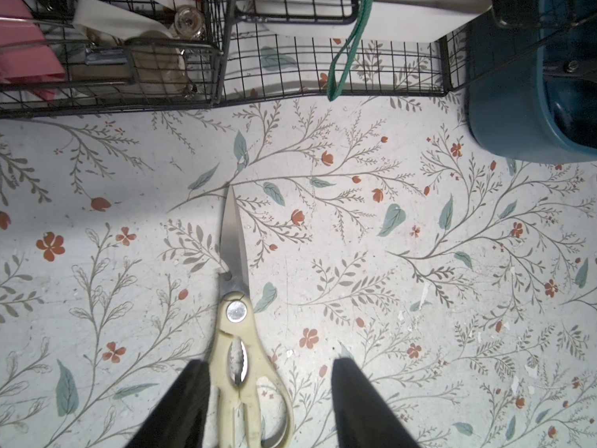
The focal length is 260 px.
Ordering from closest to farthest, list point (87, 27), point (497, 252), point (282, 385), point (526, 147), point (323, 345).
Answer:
point (87, 27), point (282, 385), point (323, 345), point (526, 147), point (497, 252)

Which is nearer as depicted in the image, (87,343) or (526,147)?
(87,343)

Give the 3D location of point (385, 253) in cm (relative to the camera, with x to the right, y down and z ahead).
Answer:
(7.5, 2.5, 24.8)

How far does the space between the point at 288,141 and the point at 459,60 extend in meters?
0.194

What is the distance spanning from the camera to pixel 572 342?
33.2 centimetres

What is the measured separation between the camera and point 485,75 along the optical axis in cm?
23.9

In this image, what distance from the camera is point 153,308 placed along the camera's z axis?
179 millimetres

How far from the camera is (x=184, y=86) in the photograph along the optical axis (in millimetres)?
169

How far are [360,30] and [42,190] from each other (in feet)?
0.697

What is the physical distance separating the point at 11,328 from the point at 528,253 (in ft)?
1.482

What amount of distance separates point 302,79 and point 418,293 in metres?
0.204

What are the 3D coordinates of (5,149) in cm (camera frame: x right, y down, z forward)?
(-18.8, -4.5, 14.8)

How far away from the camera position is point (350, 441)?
79 mm

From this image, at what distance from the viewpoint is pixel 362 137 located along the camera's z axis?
0.240 meters

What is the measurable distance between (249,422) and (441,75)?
32.6 cm

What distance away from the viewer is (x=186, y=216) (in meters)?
0.187

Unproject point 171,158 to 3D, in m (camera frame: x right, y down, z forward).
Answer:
(-0.093, -0.044, 0.184)

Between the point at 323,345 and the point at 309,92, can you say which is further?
the point at 323,345

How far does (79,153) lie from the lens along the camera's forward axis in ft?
0.533

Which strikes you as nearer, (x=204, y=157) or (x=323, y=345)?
(x=204, y=157)

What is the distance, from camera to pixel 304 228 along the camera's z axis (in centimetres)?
22.0

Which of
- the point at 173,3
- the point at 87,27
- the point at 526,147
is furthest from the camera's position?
the point at 526,147

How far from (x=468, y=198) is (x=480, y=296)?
0.299 ft
